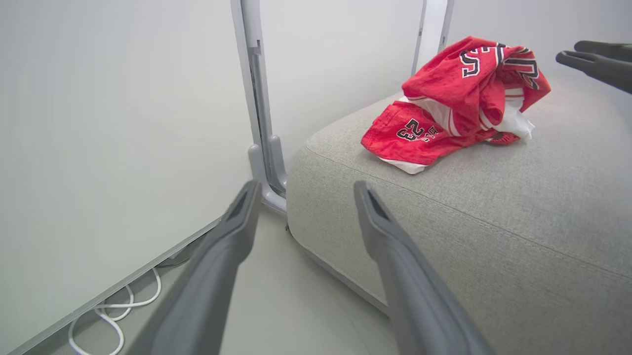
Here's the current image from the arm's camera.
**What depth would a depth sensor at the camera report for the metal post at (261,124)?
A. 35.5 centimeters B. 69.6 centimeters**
B

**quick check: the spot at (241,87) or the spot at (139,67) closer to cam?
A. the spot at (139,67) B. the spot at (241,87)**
A

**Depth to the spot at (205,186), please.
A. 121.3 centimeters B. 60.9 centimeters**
B

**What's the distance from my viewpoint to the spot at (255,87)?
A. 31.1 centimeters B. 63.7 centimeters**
B

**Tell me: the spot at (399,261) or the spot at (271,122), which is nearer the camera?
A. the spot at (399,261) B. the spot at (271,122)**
A

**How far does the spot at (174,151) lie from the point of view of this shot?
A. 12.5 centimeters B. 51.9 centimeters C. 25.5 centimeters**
B

